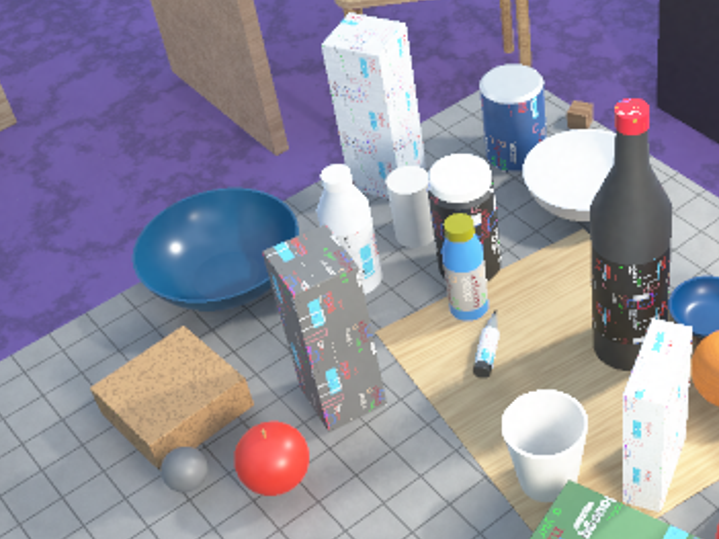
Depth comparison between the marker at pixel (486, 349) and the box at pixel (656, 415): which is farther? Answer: the marker
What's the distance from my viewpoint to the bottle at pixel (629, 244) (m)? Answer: 1.10 m
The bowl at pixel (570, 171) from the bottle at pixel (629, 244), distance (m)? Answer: 0.35 m
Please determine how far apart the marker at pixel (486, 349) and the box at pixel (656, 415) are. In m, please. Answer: 0.27 m
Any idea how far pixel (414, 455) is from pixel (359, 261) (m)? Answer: 0.24 m
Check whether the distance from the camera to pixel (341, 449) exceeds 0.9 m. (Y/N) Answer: Y
